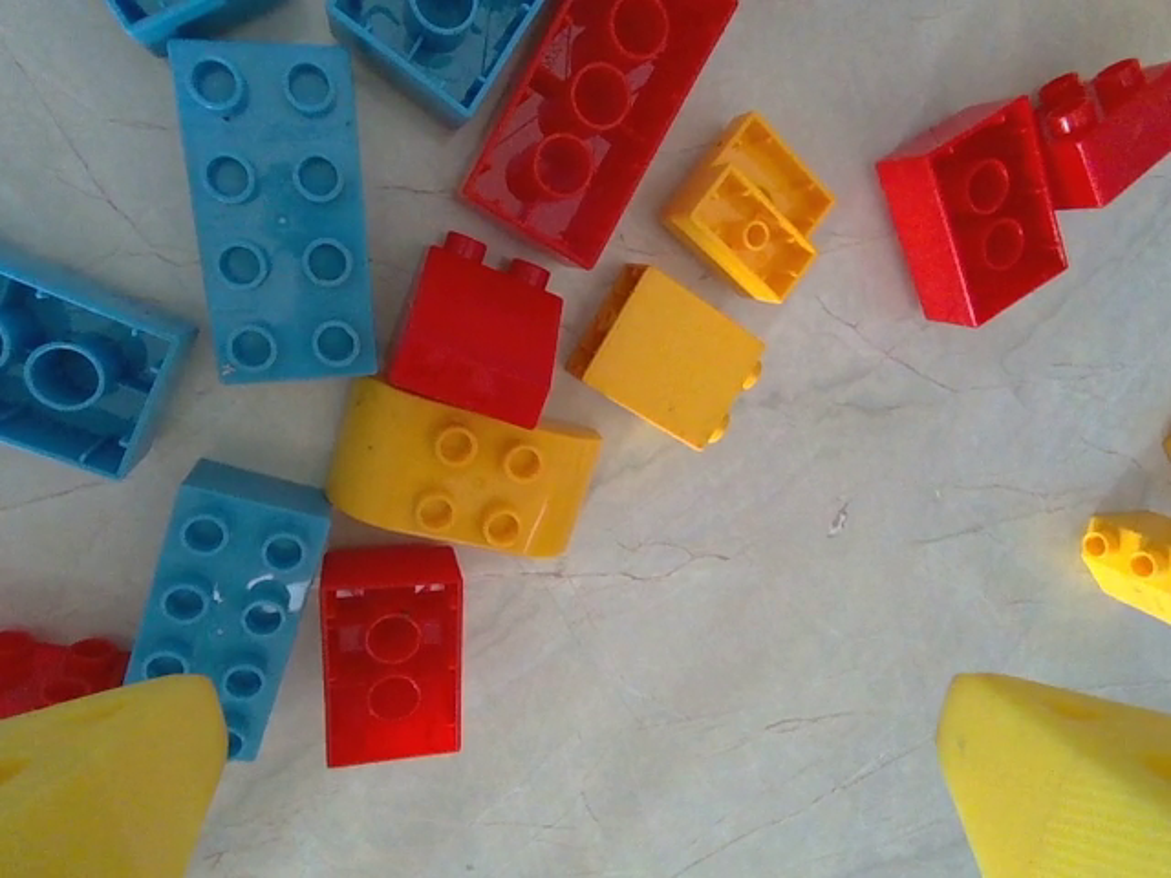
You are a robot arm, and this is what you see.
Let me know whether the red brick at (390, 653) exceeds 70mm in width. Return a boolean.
False
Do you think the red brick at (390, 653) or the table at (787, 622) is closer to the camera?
red brick
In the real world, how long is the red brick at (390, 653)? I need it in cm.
5.2
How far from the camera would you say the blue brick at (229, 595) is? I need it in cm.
15.6
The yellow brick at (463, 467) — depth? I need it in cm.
16.2
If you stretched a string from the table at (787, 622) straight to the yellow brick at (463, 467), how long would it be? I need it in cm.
12.2
